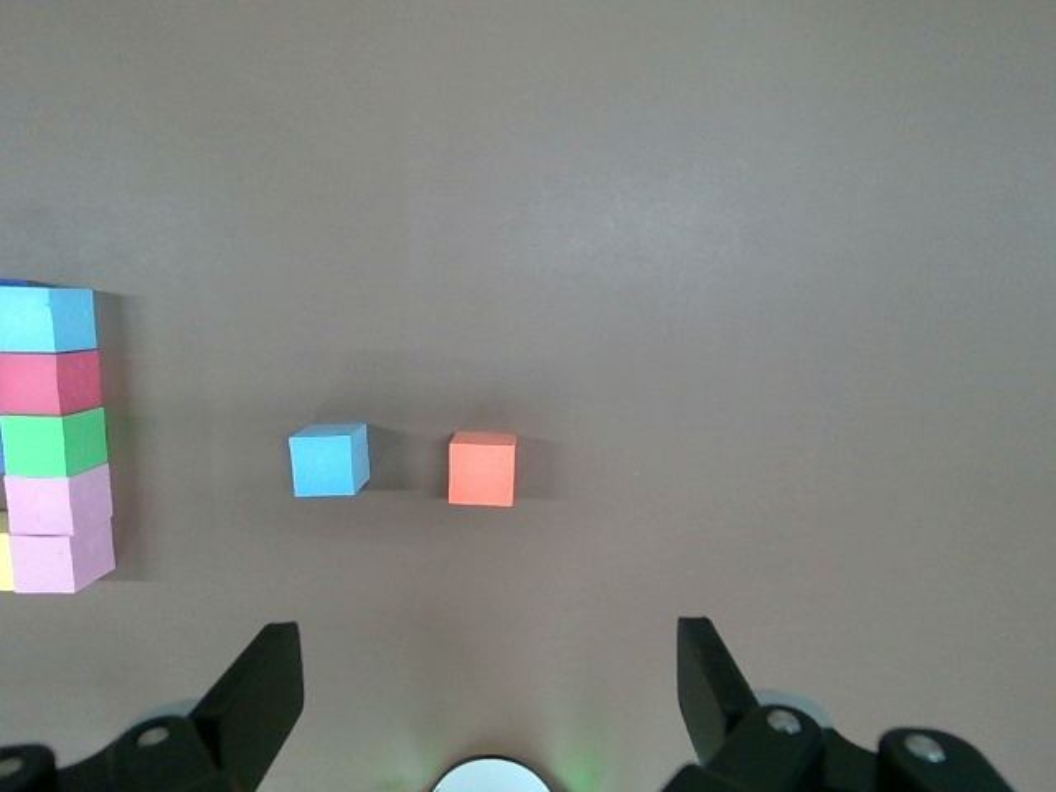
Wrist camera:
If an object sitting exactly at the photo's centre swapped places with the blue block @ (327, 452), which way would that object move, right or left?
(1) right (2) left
(2) left
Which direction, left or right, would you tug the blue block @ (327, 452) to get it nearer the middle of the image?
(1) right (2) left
(1) right
